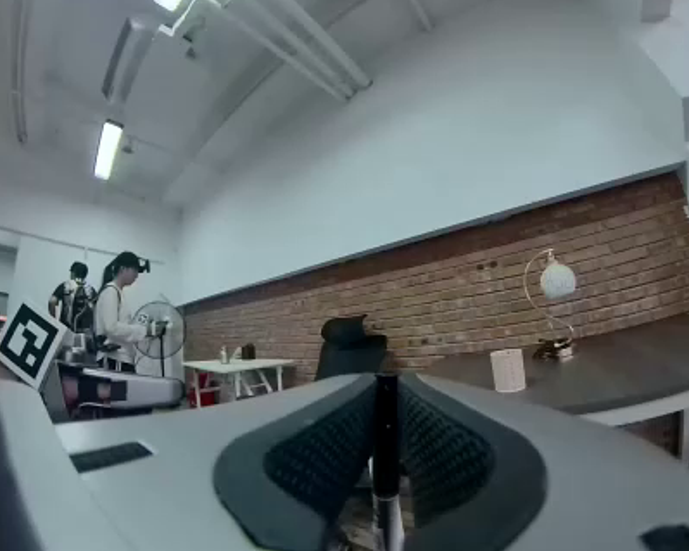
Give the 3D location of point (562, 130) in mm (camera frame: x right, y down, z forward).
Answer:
(1059, -713, 889)

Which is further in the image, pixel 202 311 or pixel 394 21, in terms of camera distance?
pixel 202 311

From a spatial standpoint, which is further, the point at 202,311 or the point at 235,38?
the point at 202,311

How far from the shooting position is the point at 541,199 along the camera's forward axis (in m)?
0.964

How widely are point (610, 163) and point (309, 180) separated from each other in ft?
6.585

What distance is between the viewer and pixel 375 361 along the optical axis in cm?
139.1

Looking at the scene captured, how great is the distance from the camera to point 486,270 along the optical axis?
4.051 feet

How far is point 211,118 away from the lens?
2540 millimetres

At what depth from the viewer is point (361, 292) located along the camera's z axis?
5.748 ft

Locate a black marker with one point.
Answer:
[384, 486]

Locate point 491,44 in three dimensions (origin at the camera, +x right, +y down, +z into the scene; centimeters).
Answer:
(91.0, -152.6, 114.4)

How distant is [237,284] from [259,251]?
1.558ft

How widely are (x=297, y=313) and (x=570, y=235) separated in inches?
76.85

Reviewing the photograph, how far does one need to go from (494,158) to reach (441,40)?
1.187m

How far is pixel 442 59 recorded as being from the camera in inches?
54.18

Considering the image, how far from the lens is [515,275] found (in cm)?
113.2

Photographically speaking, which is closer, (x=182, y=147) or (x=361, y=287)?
(x=361, y=287)

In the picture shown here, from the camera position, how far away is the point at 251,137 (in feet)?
9.213
